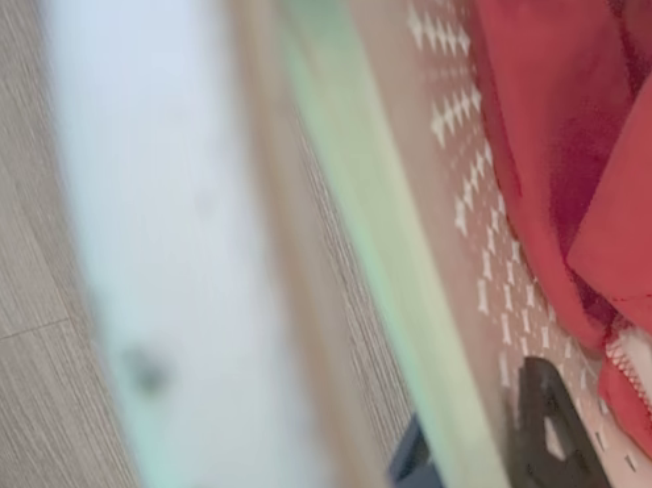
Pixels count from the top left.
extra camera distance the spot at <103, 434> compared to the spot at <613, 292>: 39cm.
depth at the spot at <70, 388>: 52cm.
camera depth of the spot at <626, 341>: 14cm.
